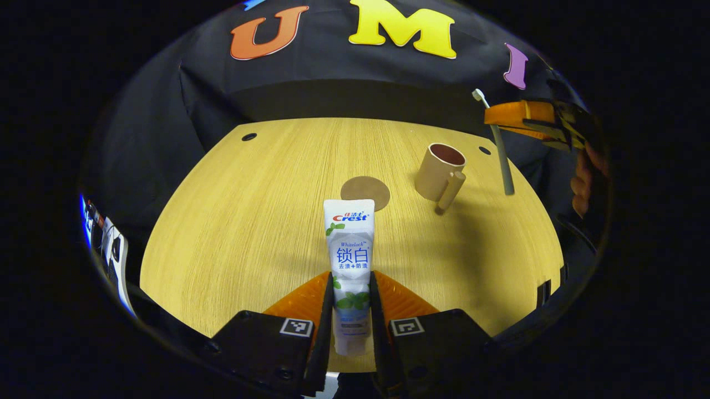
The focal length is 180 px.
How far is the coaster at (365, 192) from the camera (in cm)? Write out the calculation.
True span ≈ 8.7 cm
Opposite edges: (344, 183), (389, 199)
Span in pixels = √((389 - 344)² + (199 - 183)²) = 48 px
Distance from the camera = focal length · true span / span in pixels = 180 · 8.7 / 48 = 32.6 cm
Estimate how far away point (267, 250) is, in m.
0.22
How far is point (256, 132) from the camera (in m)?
0.45
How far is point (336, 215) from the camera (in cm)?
13.7
